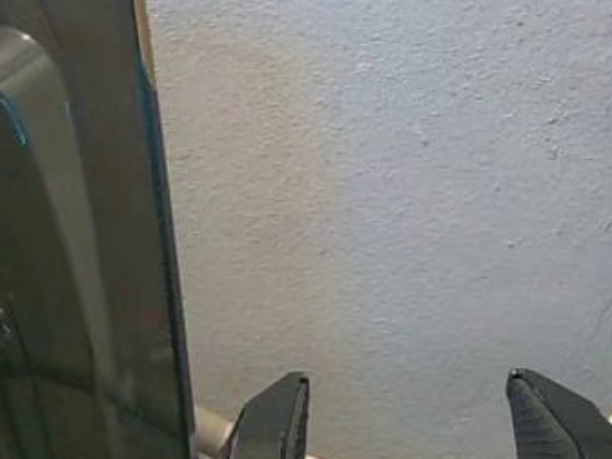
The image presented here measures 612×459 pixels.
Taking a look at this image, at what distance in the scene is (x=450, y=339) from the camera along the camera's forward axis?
43.2 cm

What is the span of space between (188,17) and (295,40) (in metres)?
0.06

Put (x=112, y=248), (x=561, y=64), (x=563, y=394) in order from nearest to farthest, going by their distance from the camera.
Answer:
(x=563, y=394) → (x=112, y=248) → (x=561, y=64)

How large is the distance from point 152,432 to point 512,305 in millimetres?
238

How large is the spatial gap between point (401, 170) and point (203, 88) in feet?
0.40

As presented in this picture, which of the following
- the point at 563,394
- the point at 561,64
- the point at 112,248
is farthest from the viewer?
the point at 561,64

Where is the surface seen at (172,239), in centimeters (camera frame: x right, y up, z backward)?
(-4.6, -0.4, -25.8)

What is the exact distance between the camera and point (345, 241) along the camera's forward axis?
431 mm

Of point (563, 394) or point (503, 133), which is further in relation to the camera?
point (503, 133)

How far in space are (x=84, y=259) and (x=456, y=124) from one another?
9.00 inches

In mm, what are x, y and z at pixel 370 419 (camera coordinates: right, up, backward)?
(40, -117, -443)

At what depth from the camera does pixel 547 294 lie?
0.42m

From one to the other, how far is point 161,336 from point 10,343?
6.6 centimetres

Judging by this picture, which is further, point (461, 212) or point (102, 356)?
point (461, 212)

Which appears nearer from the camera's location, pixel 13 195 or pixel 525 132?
pixel 13 195

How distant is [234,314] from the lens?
0.45m

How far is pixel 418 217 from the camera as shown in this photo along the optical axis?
42.4cm

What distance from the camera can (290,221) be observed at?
432 millimetres

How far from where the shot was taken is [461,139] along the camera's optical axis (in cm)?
41.4

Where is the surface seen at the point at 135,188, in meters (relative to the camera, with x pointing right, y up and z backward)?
(-0.058, 0.014, -0.257)

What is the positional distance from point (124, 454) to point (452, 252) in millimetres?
226

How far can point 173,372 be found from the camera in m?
0.27

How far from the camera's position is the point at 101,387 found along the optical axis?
0.28m
